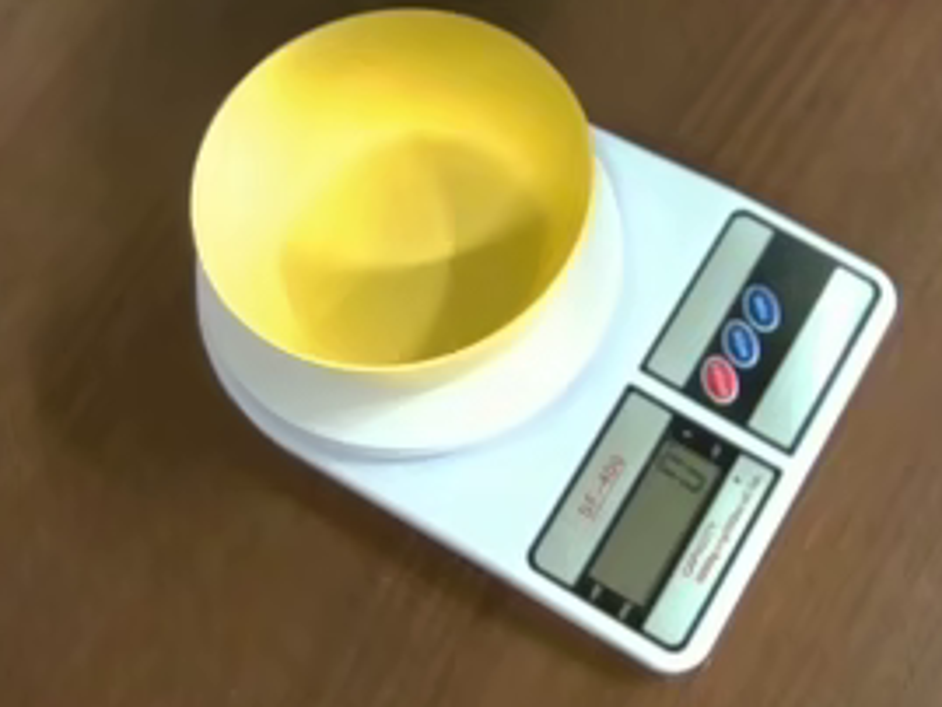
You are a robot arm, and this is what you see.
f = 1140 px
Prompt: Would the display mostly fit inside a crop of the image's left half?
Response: No.

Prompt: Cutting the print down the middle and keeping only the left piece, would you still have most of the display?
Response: No.

